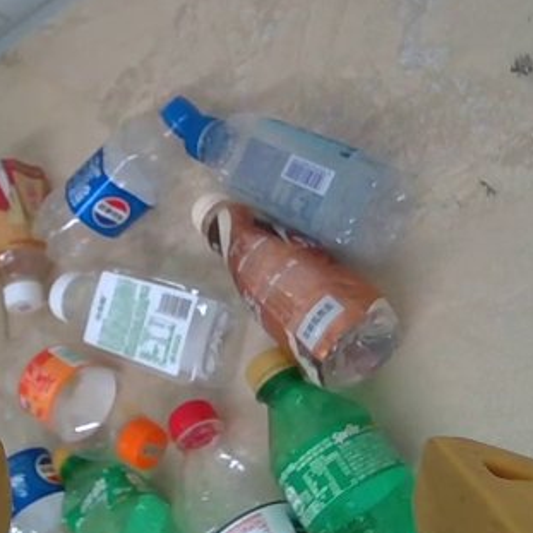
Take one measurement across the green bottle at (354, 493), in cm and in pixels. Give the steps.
Real size ≈ 5.9 cm
Opposite edges: (302, 525), (405, 464)
Size in the image = √((405 − 302)² + (525 − 464)²) = 120 px
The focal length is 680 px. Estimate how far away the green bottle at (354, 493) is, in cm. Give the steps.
Distance from the camera = focal length × real size / size in the image = 680 × 5.9 / 120 = 33.4 cm
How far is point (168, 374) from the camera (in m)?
0.43
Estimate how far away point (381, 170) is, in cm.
36.9
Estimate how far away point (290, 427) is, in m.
0.35
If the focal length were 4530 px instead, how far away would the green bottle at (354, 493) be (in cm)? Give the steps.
Distance from the camera = focal length × real size / size in the image = 4530 × 5.9 / 120 = 222.7 cm
